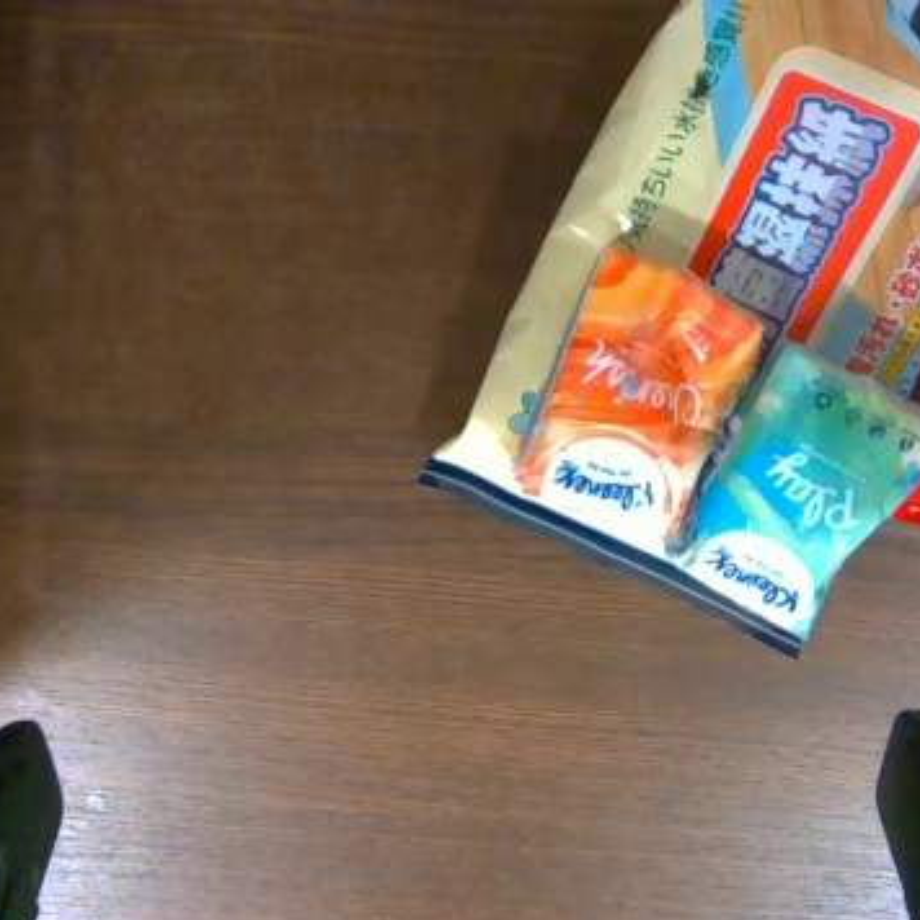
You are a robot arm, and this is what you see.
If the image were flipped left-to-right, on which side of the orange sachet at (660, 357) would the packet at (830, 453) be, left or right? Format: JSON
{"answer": "left"}
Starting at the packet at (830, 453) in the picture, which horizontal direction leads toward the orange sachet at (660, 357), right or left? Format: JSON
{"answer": "left"}
